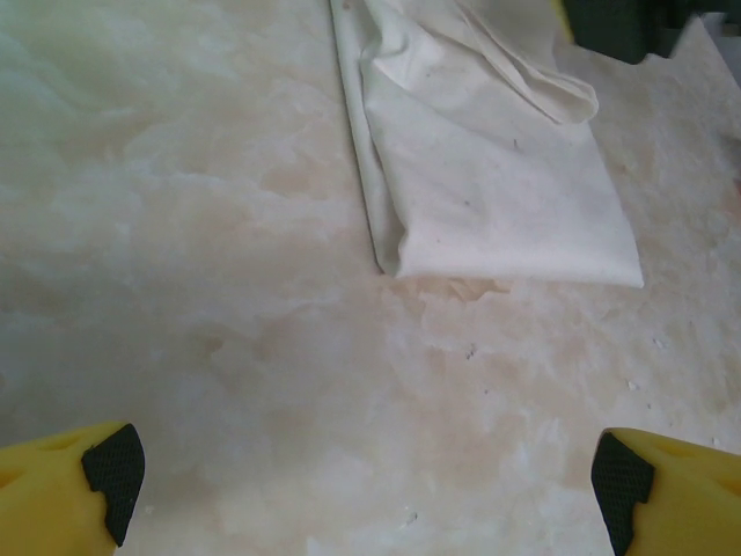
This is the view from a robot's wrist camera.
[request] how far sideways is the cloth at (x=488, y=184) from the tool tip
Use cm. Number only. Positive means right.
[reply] 6.8
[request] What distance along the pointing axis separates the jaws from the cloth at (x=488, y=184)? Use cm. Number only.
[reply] 18.4
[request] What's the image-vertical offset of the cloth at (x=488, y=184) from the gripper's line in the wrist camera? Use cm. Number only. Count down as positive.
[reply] -0.9
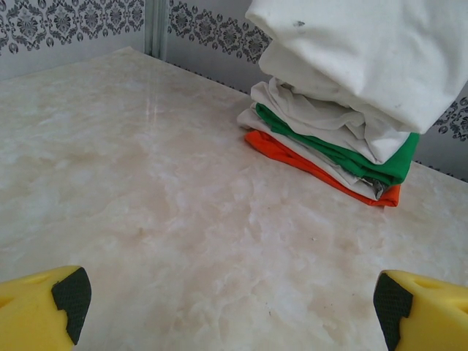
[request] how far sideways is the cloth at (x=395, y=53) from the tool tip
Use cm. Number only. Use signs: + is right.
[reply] 15.2
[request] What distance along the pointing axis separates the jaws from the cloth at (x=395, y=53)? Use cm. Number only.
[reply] 22.0
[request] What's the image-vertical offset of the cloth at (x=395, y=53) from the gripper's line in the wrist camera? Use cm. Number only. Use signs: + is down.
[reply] -6.0
